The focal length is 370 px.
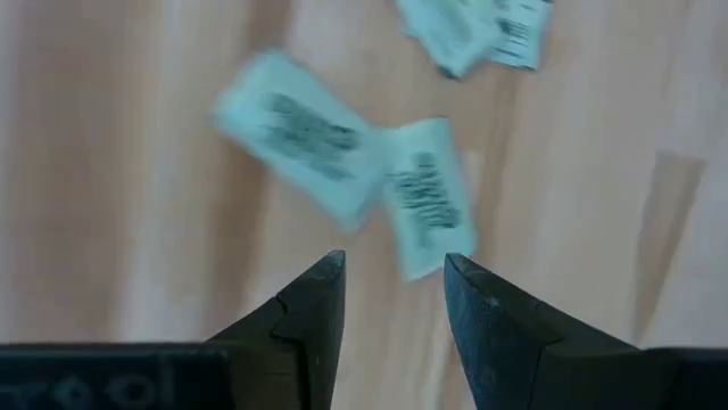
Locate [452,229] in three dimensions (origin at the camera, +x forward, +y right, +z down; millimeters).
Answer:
(166, 38, 9)

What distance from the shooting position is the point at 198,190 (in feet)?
0.46

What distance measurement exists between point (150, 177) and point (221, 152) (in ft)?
0.09

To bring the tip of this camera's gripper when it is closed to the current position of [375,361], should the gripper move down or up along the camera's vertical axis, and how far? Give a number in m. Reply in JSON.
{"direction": "down", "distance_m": 0.049}

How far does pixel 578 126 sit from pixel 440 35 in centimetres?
8.2

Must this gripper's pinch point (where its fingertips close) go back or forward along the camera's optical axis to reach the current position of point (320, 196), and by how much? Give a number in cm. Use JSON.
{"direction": "forward", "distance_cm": 4.1}

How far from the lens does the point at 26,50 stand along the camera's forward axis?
122mm

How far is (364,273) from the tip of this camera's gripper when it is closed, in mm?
51

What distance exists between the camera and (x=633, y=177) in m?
0.19

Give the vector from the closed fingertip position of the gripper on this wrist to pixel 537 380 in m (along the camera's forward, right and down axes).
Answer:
(-0.043, 0.021, 0.012)

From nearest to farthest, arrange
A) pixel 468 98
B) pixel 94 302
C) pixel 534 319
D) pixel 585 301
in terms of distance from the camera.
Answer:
pixel 534 319
pixel 94 302
pixel 468 98
pixel 585 301

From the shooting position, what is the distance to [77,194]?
5.11 inches

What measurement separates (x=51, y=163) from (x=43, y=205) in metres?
0.01

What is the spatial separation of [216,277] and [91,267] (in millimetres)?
43

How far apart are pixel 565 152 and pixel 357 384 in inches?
5.76

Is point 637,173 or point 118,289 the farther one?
point 637,173

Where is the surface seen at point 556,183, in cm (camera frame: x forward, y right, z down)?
(17.8, 9.2, -1.2)

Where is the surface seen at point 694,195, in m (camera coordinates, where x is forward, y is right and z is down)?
(0.200, 0.180, -0.007)

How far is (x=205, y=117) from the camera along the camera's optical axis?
13.7cm

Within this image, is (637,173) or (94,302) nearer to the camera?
(94,302)

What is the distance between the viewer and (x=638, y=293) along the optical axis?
0.646ft

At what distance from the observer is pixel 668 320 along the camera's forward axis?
204 mm

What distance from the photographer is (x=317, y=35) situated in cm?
14.4

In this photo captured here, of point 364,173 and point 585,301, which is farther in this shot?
point 585,301

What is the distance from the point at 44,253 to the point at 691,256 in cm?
30.5

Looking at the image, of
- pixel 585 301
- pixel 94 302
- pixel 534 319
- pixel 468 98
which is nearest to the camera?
pixel 534 319

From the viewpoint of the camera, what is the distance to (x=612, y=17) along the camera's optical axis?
0.18 metres
